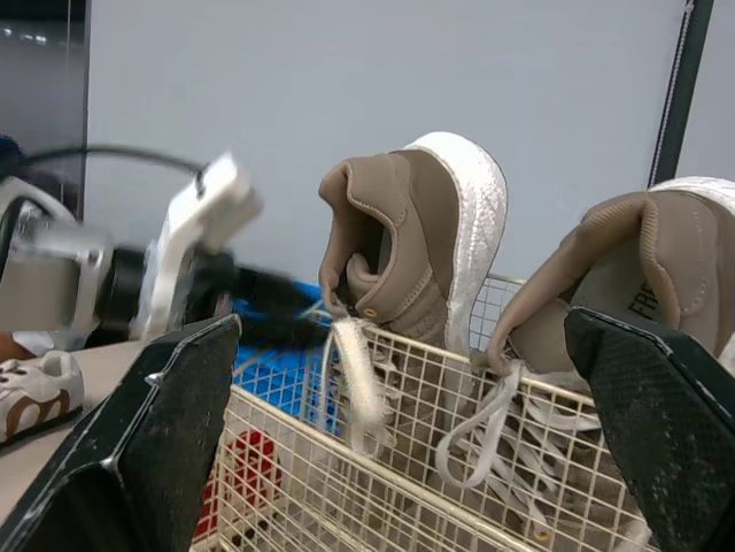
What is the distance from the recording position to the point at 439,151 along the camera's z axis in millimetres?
259

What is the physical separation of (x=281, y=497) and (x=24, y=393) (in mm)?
291

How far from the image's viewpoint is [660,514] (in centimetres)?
7.1

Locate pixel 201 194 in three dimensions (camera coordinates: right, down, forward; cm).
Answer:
(-8.0, -4.1, 21.8)

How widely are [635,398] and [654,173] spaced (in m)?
0.710

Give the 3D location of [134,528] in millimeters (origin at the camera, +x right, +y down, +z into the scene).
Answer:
(-31, 33, 60)

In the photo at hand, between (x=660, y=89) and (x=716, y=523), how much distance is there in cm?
76.5

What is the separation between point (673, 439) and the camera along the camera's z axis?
0.068 metres

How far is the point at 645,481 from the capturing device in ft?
0.245

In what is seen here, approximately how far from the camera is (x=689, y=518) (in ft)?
0.214

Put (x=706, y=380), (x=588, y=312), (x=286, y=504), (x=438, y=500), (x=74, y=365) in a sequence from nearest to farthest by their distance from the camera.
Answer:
(x=706, y=380)
(x=588, y=312)
(x=438, y=500)
(x=286, y=504)
(x=74, y=365)

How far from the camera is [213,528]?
1.069 ft

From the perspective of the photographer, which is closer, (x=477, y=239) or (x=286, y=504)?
(x=477, y=239)

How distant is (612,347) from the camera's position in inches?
3.32

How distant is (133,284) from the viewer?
9.78 inches

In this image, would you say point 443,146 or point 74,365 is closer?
point 443,146

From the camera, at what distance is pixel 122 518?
0.058m

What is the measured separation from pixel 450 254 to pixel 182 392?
7.76 inches

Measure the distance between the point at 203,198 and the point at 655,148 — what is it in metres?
0.692

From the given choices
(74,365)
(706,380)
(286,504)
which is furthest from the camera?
(74,365)

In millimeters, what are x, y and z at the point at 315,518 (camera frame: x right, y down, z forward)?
(-41, 193, 362)
